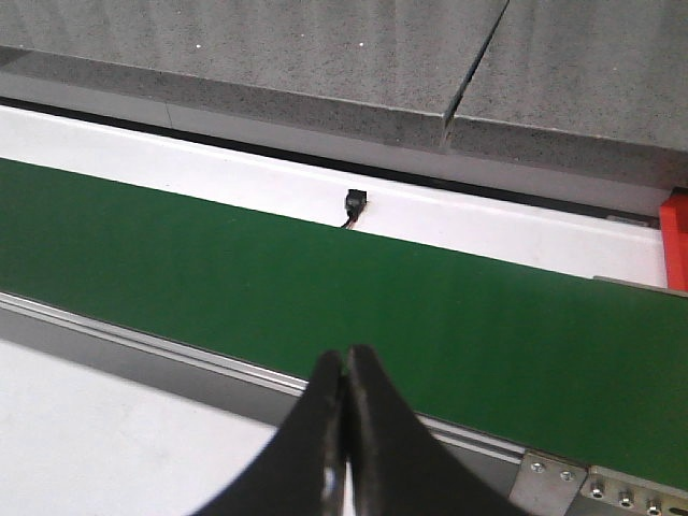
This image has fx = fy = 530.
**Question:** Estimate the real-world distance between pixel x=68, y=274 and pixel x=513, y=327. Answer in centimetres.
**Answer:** around 33.5 cm

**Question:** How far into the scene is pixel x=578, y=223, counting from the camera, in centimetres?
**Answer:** around 54.2 cm

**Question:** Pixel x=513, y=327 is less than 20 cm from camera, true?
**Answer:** no

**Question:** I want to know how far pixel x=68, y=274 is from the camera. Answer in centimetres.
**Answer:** around 41.5 cm

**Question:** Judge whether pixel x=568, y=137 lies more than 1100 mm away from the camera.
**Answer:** no

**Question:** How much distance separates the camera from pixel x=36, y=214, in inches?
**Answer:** around 18.7 in

